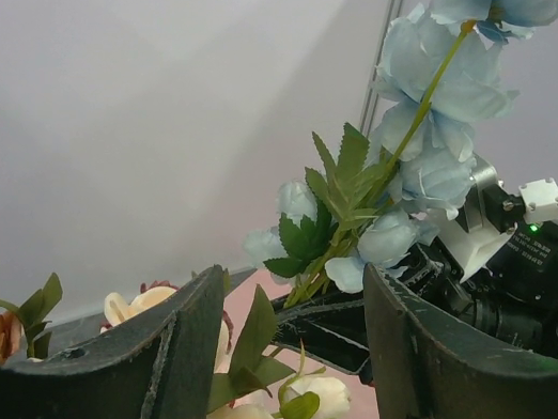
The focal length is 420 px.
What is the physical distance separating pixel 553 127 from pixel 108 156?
855mm

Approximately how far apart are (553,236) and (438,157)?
131 millimetres

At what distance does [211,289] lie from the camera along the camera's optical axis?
12.4 centimetres

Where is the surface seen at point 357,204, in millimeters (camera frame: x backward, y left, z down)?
(-218, -41, -2)

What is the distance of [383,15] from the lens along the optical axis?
1037mm

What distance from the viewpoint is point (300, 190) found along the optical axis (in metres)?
0.23

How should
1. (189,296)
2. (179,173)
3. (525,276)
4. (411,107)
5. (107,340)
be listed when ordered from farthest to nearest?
1. (179,173)
2. (525,276)
3. (411,107)
4. (189,296)
5. (107,340)

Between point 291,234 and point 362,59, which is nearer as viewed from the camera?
point 291,234

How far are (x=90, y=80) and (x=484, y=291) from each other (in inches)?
26.99

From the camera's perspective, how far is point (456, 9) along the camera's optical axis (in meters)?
0.17

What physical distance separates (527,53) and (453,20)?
2.646ft

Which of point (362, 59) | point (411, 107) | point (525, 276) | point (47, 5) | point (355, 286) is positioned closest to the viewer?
point (411, 107)

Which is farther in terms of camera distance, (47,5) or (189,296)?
(47,5)

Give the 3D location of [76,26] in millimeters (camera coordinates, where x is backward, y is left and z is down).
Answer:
(-668, 315, -285)

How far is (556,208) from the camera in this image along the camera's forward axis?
216 millimetres

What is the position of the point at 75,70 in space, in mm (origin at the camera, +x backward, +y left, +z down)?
(-694, 329, -225)

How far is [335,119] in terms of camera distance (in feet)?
3.60

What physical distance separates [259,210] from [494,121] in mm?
583

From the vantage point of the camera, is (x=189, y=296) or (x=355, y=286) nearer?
(x=189, y=296)

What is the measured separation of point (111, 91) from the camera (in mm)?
742

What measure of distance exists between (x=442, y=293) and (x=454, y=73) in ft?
0.42

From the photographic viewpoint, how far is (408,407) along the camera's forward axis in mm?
86

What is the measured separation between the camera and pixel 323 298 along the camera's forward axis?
254 millimetres
